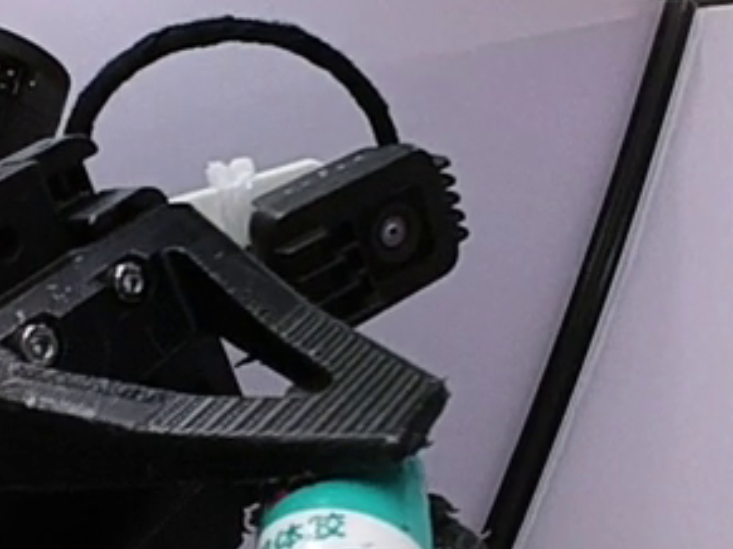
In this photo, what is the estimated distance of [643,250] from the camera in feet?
3.158

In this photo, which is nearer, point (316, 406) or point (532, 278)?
point (316, 406)

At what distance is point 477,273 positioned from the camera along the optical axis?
36.03 inches

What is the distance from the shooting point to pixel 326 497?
0.105m

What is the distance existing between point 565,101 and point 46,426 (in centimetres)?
89.9

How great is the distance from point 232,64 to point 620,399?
543 mm

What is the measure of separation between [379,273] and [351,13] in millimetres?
629

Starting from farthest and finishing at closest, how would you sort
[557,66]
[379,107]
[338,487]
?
[557,66]
[379,107]
[338,487]

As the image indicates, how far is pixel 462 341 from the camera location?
92.0 cm

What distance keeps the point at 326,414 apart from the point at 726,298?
829 millimetres

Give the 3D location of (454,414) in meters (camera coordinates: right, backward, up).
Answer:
(0.096, -0.932, -0.152)

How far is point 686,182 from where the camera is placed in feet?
3.091

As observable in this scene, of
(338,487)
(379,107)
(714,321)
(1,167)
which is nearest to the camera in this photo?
(338,487)

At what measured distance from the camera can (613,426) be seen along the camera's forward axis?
91.5 centimetres

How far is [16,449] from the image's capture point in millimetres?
118

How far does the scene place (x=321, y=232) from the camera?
0.198 meters

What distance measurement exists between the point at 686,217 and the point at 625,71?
0.197 meters

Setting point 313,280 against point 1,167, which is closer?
point 1,167

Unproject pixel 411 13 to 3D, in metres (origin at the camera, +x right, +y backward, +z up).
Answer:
(0.045, -0.824, 0.256)

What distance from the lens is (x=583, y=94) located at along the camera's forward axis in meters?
0.958

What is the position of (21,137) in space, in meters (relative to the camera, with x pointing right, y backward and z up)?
(-0.095, -0.223, 0.037)

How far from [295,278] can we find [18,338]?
0.080m

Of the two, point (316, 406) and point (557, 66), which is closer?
point (316, 406)
